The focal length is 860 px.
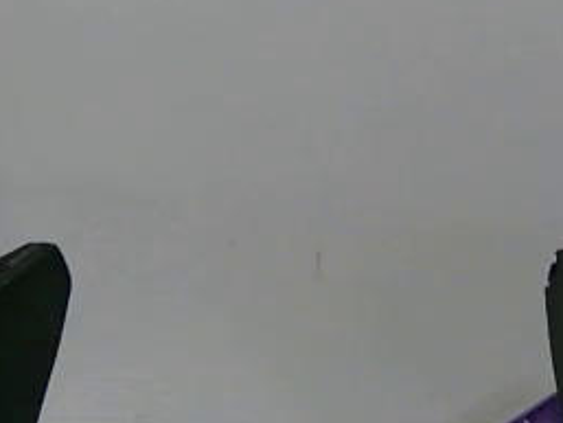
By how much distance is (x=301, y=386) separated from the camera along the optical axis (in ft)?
1.335

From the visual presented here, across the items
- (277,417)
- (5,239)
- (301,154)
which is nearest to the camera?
(277,417)

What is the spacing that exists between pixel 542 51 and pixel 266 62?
0.165 metres

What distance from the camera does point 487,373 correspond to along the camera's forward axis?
41.2cm

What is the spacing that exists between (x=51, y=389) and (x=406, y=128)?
227 millimetres

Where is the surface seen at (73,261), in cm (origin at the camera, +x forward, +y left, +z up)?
(43.2, 10.2, -2.4)

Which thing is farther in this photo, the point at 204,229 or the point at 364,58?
the point at 364,58

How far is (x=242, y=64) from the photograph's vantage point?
1.611 feet

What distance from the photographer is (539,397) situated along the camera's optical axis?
40.7 centimetres

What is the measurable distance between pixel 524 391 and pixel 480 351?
27 millimetres

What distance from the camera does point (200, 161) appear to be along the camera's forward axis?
1.513 ft

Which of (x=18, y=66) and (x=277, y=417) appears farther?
(x=18, y=66)

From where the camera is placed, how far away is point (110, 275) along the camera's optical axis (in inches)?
16.92

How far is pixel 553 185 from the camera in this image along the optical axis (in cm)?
46.0

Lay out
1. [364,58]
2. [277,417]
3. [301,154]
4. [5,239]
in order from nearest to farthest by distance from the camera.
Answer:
1. [277,417]
2. [5,239]
3. [301,154]
4. [364,58]

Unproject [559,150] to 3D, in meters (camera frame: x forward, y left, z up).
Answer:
(0.471, -0.155, 0.034)

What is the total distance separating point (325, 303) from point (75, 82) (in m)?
0.188

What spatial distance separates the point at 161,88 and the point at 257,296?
0.444ft

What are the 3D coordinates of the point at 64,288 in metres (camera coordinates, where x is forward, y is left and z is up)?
(0.153, 0.037, -0.013)

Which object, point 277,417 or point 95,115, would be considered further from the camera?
point 95,115

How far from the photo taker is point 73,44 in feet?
1.621

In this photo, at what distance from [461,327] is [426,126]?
118 millimetres

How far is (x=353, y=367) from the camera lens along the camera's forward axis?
1.351ft
